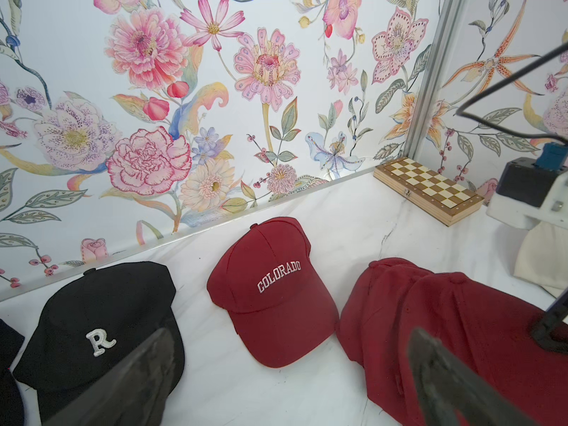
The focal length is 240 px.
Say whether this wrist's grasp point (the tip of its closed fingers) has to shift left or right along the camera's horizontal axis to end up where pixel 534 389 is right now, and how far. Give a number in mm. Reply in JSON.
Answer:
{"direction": "right", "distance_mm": 193}

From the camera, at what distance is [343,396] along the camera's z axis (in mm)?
317

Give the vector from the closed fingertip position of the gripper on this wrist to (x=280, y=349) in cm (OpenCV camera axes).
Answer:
(-0.7, 13.1, 24.6)

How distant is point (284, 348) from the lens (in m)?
0.34

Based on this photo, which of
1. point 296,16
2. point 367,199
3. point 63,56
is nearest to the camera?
point 63,56

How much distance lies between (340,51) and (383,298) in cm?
51.0

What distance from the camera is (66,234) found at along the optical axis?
48.5 cm

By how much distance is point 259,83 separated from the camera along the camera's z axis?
0.50m

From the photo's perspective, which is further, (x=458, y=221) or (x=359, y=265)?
(x=458, y=221)

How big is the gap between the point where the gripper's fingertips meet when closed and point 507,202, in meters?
0.19

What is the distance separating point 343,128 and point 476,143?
35.8 cm

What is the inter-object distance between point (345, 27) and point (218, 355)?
64.8cm

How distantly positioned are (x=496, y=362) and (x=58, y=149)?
64.4 centimetres

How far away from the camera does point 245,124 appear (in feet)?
1.75

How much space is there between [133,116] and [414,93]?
73.2cm

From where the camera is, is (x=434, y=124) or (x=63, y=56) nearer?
(x=63, y=56)

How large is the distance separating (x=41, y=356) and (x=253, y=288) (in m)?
0.29

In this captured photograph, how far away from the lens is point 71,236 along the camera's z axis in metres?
0.49

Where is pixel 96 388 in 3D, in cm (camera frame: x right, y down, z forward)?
(-5.2, 4.6, 6.9)

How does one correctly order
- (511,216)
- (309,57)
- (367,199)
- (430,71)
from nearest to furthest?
(511,216), (309,57), (367,199), (430,71)

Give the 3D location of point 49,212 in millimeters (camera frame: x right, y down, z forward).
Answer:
(-433, -1, 456)

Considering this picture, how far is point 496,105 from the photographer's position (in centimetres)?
56.1

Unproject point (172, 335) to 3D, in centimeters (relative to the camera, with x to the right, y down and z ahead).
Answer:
(-17.0, 17.5, 37.6)

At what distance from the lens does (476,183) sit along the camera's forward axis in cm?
64.9

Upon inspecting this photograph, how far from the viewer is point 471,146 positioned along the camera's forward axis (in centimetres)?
63.6

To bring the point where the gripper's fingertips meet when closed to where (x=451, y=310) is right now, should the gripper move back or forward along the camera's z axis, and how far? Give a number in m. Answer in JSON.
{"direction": "forward", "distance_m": 0.147}
